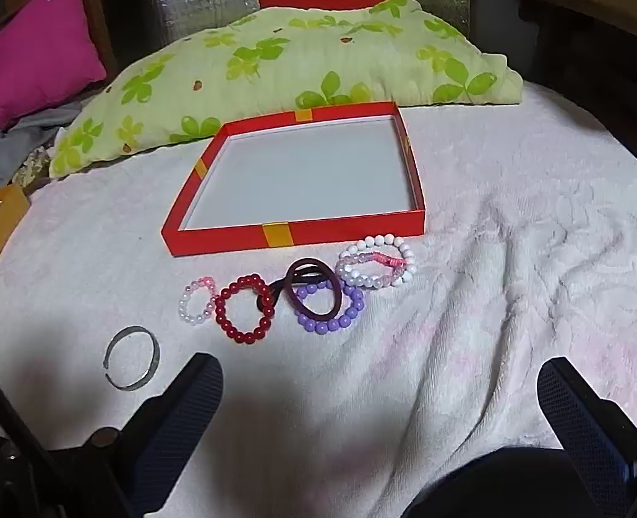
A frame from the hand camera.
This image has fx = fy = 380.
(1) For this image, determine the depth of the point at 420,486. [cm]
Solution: 20.7 cm
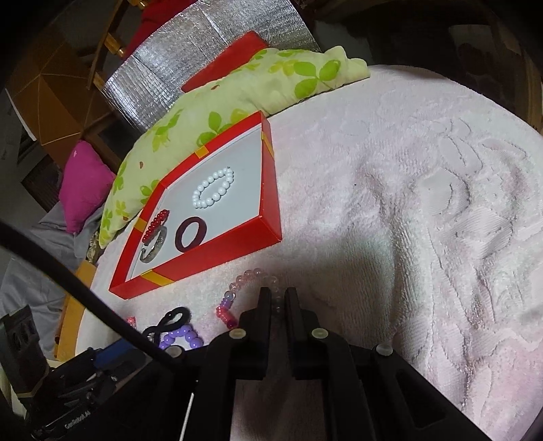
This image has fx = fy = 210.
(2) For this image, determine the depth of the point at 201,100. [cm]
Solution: 34.7 cm
